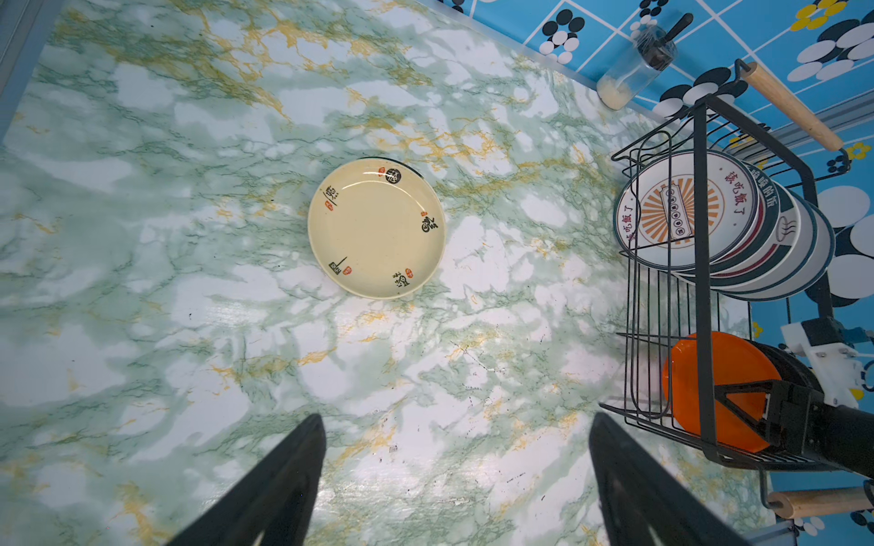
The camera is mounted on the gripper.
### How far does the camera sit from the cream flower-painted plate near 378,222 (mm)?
356

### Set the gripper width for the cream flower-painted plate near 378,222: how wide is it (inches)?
6.1

